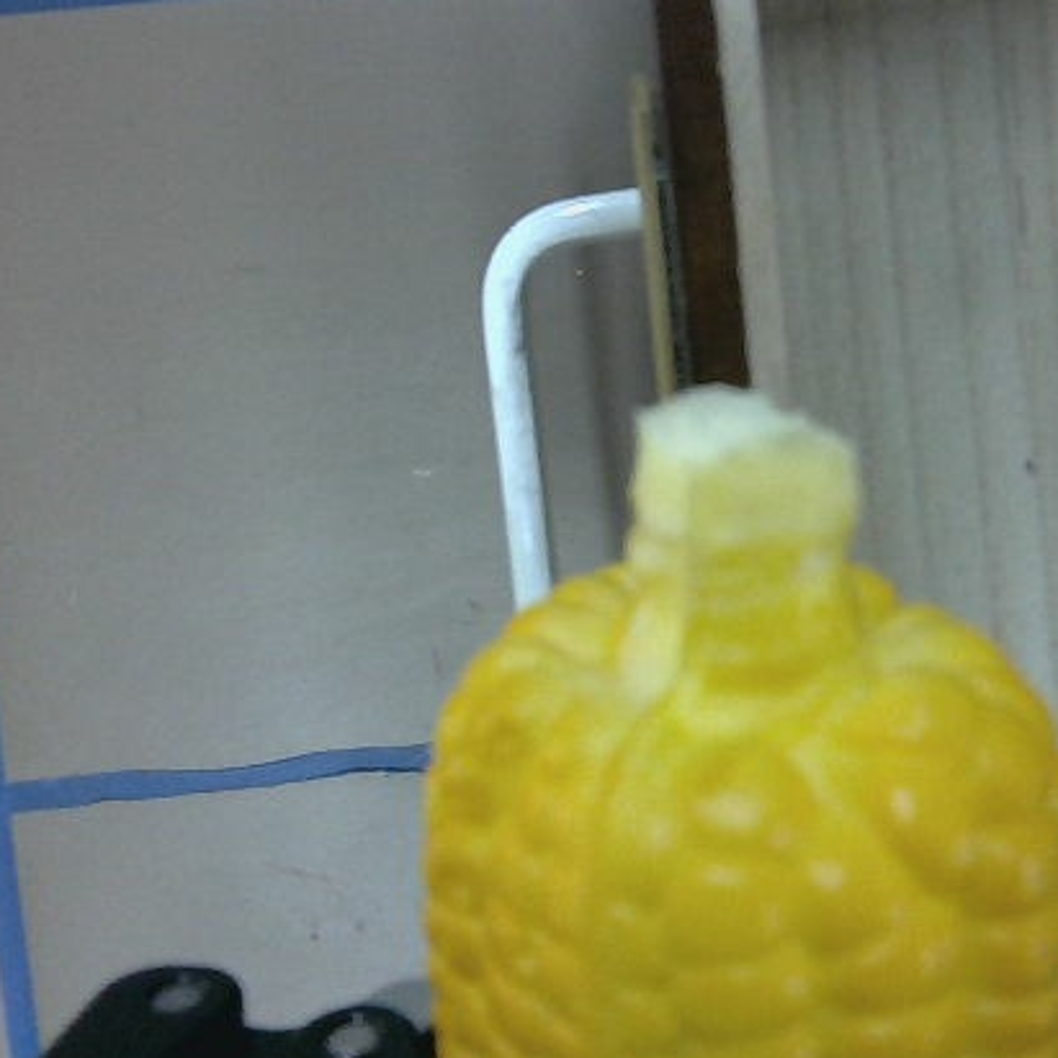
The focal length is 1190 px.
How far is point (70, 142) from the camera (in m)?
0.369
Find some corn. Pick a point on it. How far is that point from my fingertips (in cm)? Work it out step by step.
Where the fingertips would meet: pixel (694, 906), depth ≈ 16.0 cm
Corn: pixel (758, 809), depth ≈ 9.2 cm
Ahead = object depth - fingertip depth = 9.2 - 16.0 = -6.8 cm
Right of the fingertips ≈ 0.0 cm
Down from the fingertips ≈ -3.2 cm
Total distance = sqrt(ahead^2 + right^2 + down^2) = sqrt((-6.8)^2 + 0.0^2 + (-3.2)^2) = 7.5 cm
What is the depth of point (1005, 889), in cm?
9.4
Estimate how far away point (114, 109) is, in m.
0.368
